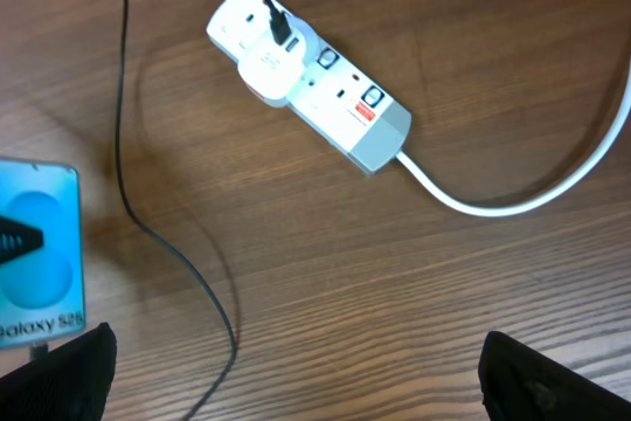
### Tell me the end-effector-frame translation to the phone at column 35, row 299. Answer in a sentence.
In the end effector's own frame, reaching the phone at column 35, row 299 takes a move of 0.204 m left, 0.114 m down and 0.162 m forward.

